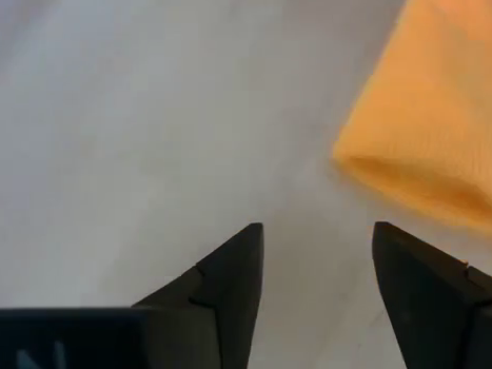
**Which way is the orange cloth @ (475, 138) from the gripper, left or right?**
My answer: right.

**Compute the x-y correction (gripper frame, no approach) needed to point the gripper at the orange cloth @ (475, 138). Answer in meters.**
It's 0.070 m to the right and 0.024 m up in the gripper's frame.

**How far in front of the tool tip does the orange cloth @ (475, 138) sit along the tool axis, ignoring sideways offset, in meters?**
0.044 m in the pointing direction.

